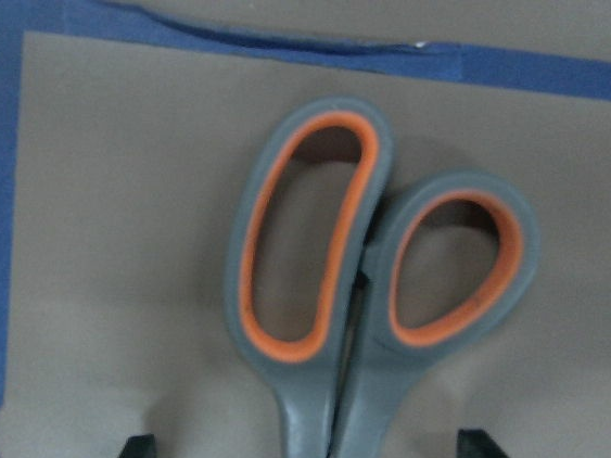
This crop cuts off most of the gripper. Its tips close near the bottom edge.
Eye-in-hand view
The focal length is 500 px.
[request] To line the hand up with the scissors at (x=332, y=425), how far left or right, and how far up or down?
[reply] 7 mm right, 15 mm up
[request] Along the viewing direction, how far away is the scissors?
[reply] ~139 mm
